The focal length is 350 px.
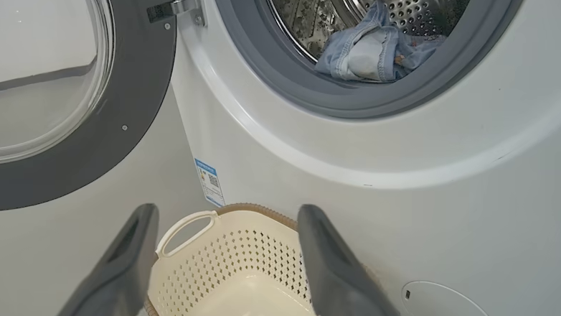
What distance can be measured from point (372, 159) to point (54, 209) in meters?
0.707

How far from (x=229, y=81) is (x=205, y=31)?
0.246 ft

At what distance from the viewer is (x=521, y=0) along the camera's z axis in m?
0.257

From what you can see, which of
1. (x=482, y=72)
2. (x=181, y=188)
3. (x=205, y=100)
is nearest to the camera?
(x=482, y=72)

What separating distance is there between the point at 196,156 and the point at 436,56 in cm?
46.2

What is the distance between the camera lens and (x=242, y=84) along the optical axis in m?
0.482

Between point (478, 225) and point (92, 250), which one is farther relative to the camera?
point (92, 250)

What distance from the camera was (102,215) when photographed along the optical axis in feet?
2.357

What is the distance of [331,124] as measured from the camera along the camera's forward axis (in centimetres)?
42.2

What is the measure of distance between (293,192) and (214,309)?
224mm

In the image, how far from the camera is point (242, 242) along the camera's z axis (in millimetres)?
560

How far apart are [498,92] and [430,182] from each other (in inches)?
3.89

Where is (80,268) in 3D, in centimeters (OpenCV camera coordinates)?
(-36.9, 20.9, 59.9)

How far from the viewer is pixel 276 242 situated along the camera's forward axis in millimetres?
528

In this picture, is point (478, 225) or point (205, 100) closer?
point (478, 225)

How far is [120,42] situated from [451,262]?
1.437 feet

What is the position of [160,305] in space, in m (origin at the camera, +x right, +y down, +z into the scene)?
(-0.161, 0.201, 0.454)

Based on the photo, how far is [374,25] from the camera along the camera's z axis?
42.9 cm

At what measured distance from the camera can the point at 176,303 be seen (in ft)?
1.660

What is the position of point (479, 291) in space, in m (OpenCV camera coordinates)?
(0.193, 0.132, 0.381)

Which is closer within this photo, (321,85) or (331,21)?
(321,85)

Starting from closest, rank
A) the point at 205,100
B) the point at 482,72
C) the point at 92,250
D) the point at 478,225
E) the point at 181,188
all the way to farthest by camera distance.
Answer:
the point at 482,72 < the point at 478,225 < the point at 205,100 < the point at 92,250 < the point at 181,188

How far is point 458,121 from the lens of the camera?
1.070ft
